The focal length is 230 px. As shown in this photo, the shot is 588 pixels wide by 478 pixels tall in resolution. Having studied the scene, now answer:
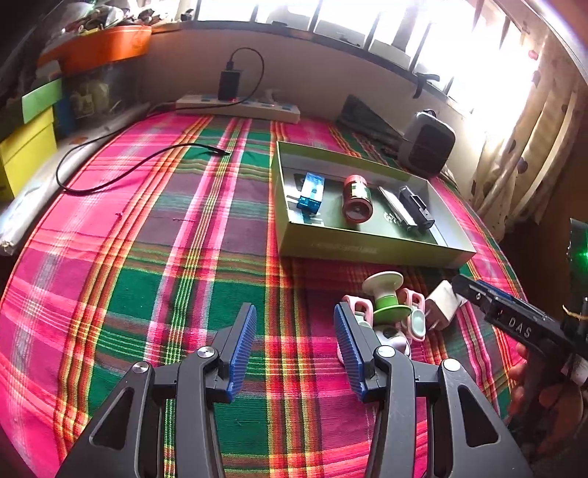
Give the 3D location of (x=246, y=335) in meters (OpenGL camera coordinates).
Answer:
(-0.021, -0.038, -0.093)

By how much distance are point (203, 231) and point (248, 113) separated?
0.329m

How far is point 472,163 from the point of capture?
577 millimetres

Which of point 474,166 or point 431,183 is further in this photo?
point 474,166

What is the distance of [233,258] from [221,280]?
0.021 metres

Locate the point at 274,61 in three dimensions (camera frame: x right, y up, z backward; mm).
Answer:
(-43, 434, -386)

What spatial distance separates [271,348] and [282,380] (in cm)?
2.2

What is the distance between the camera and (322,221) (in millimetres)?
218

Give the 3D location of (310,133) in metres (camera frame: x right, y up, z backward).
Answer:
(0.033, 0.225, -0.396)

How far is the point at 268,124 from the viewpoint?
1.246 feet

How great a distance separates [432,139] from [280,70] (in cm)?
37.1

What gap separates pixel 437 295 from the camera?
17.1 cm

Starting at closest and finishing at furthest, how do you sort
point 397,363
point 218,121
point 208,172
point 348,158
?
point 397,363
point 208,172
point 348,158
point 218,121

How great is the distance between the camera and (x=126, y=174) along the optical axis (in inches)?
7.57

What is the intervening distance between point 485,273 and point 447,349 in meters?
0.191

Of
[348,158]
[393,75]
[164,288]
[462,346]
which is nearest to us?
[164,288]

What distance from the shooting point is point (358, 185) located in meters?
0.228

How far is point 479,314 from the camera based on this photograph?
0.646 ft

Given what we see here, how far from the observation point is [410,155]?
1.277 ft

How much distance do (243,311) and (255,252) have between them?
78 millimetres

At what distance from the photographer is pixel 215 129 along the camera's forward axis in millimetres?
321

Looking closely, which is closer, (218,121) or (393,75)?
(218,121)

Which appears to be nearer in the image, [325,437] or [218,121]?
[325,437]
